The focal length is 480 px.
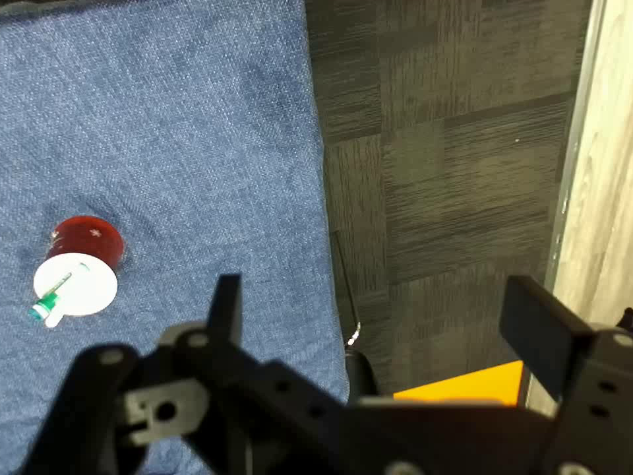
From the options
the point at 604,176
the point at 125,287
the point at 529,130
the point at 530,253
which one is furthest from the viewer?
the point at 530,253

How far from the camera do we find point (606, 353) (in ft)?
0.377

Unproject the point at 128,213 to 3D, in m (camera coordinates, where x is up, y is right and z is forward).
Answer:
(0.032, -0.251, 0.628)

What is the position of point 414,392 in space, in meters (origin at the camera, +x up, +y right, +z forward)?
(-0.748, 0.469, 2.378)

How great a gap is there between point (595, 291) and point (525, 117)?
94.9 centimetres

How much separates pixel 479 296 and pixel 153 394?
85.59 inches

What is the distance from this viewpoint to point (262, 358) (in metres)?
0.834

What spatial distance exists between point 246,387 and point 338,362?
32.48 inches

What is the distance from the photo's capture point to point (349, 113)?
1557 millimetres

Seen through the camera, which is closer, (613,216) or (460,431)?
(460,431)

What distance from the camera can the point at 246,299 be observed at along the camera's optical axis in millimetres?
756

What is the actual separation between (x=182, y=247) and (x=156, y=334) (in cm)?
16.8

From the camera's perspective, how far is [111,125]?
22.19 inches

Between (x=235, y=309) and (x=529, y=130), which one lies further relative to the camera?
(x=529, y=130)

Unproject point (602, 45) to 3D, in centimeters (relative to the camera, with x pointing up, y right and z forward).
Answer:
(59.6, 88.6, 158.0)

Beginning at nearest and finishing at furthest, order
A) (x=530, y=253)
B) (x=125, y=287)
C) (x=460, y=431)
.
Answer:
1. (x=460, y=431)
2. (x=125, y=287)
3. (x=530, y=253)

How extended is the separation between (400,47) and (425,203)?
57.3cm

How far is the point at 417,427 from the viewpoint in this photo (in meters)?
0.091

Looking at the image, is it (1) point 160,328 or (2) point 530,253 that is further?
(2) point 530,253

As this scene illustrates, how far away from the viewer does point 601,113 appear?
1711 millimetres

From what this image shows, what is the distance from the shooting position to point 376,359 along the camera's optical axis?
87.11 inches

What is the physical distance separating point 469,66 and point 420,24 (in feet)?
0.731

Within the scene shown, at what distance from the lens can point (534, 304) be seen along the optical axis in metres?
0.145
